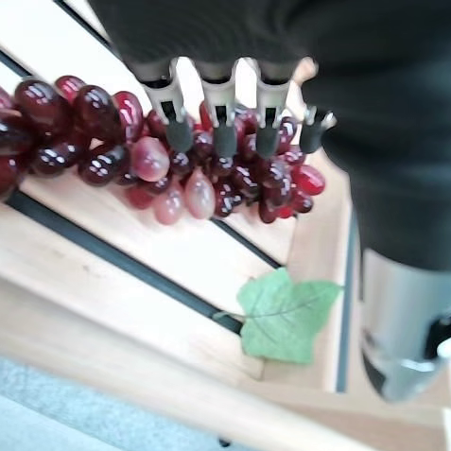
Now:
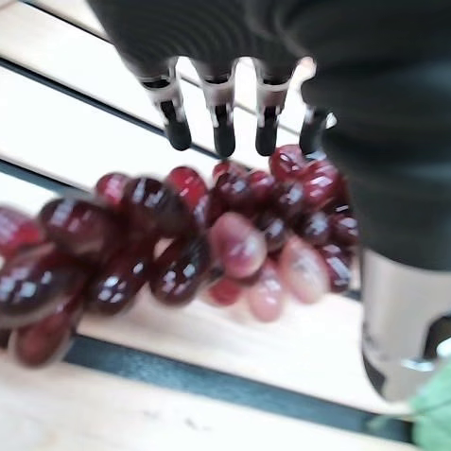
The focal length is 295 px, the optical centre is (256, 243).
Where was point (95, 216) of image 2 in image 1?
[56, 99]
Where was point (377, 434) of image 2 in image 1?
[218, 322]
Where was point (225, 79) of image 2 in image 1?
on the gripper
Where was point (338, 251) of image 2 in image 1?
[230, 190]
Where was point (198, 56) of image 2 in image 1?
on the gripper
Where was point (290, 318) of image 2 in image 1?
[184, 234]
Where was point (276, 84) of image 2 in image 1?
on the gripper
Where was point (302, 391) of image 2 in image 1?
[174, 280]
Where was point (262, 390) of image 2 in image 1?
[146, 269]
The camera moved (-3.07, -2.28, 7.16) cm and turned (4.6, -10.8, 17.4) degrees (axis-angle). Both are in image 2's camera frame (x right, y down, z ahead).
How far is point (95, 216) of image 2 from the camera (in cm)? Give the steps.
In image 1: (56, 99)
Lens distortion: small
With the camera's turn undone = (56, 99) rotated by (-4.6, 10.8, -17.4) degrees = (107, 190)
Shift in y = 190 − 216 = -26 px
Pixels from centre = 190 − 243 = -53 px
Depth = (focal length × move down − pixels from centre × move ahead) ÷ shift = (295 × (-2.28) − (-53) × 7.16) ÷ (-26) = (-672.6 − (-379.48)) ÷ (-26) = -293.12 ÷ (-26) = 11.3 cm
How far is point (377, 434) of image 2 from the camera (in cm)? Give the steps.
In image 1: (218, 322)
Lens distortion: small
With the camera's turn undone = (218, 322) rotated by (-4.6, 10.8, -17.4) degrees = (302, 347)
Shift in y = 347 − 434 = -87 px
Pixels from centre = 347 − 243 = 104 px
Depth = (focal length × move down − pixels from centre × move ahead) ÷ shift = (295 × (-2.28) − 104 × 7.16) ÷ (-87) = (-672.6 − 744.64) ÷ (-87) = -1417.24 ÷ (-87) = 16.3 cm
